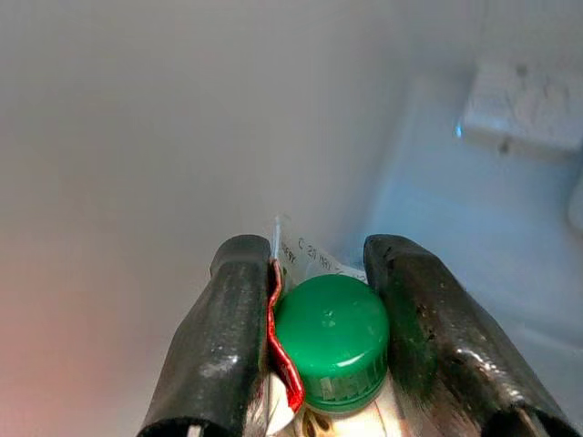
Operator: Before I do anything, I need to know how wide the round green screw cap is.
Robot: 0.8 in
